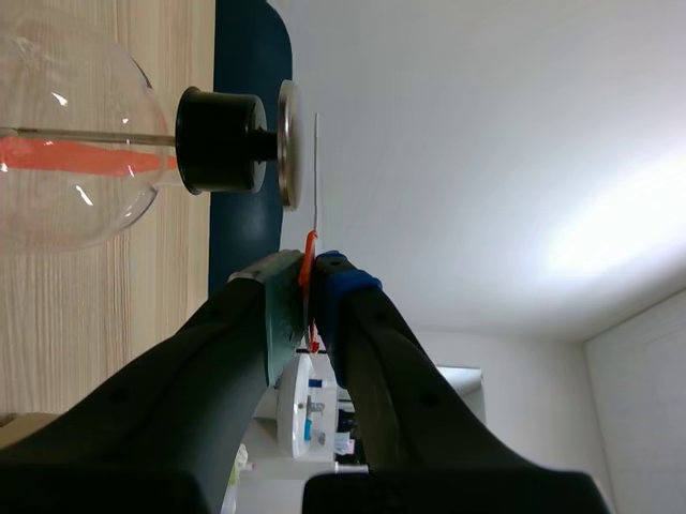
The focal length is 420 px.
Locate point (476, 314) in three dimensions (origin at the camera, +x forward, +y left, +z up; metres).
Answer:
(2.231, -0.676, -0.320)

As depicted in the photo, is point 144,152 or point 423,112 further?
point 423,112

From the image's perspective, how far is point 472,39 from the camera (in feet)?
3.06

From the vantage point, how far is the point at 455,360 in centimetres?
245.9

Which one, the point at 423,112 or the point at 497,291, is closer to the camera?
the point at 423,112

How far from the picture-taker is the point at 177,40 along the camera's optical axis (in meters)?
0.40

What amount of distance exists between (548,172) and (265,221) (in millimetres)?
1015

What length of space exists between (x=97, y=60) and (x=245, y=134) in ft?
0.19

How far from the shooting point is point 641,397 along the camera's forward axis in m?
2.00

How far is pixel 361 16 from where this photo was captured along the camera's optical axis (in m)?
0.91

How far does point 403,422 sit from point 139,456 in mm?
37

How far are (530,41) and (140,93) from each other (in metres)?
1.01

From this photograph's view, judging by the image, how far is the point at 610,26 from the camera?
2.897 ft

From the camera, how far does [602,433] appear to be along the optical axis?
225.0cm

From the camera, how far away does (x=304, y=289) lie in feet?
0.40

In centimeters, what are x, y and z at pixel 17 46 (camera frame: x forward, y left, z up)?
(12.9, 10.4, 6.5)

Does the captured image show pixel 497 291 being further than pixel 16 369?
Yes

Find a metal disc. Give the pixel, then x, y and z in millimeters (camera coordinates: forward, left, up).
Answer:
[286, 145], at (137, 21, 36)
